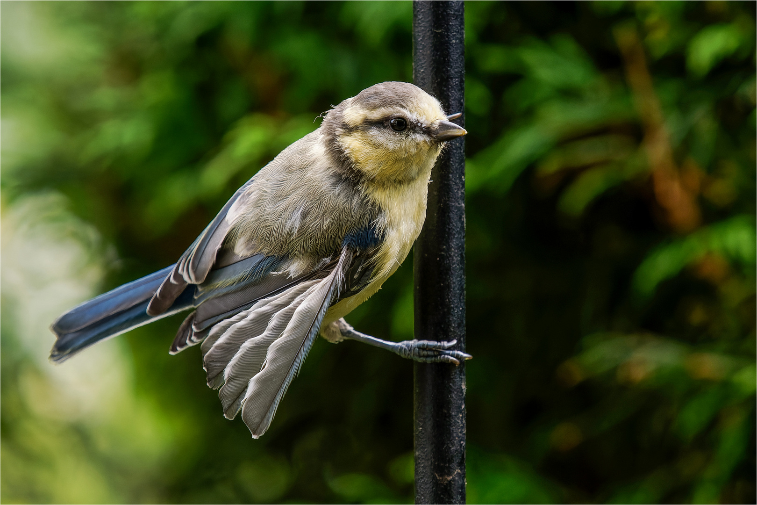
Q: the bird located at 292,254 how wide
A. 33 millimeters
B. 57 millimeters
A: B.
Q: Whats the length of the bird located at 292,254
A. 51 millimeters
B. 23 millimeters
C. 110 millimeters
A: C.
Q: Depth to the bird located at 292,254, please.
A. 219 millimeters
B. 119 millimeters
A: A.
